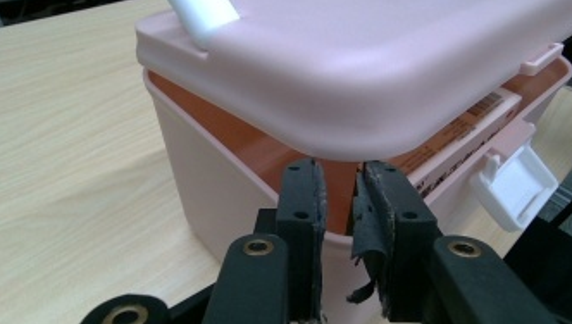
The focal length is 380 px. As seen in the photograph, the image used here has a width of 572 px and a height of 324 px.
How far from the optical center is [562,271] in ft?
1.09

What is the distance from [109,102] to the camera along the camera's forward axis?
1.279 feet

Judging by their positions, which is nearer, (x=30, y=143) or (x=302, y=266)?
(x=302, y=266)

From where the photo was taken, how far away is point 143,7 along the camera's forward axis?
22.28 inches

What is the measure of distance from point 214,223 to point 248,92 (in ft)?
0.39

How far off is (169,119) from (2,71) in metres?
0.35

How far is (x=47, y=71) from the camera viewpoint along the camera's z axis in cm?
42.9

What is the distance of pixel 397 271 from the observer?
0.07 meters

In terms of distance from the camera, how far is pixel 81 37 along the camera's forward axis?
1.616ft

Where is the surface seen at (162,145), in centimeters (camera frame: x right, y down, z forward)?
(-11.0, -1.5, 34.5)

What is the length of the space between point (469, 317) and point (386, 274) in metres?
0.02

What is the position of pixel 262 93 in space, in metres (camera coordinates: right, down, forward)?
(-0.007, -0.020, 0.112)

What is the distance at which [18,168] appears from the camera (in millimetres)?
320

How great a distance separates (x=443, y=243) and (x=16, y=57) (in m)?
0.53

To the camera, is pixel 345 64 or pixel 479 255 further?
pixel 345 64

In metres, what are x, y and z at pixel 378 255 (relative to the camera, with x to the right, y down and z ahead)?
(0.019, 0.020, 0.076)

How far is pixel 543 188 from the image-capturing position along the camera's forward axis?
181 mm

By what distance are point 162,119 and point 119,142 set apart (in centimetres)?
16.9

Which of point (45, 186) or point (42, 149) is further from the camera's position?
point (42, 149)

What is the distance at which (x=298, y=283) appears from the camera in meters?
0.08

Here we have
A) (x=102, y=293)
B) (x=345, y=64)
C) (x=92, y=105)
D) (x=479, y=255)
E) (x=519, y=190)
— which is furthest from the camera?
(x=92, y=105)

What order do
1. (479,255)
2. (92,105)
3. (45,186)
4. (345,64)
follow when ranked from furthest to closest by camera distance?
(92,105)
(45,186)
(345,64)
(479,255)

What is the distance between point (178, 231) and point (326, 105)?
212 millimetres
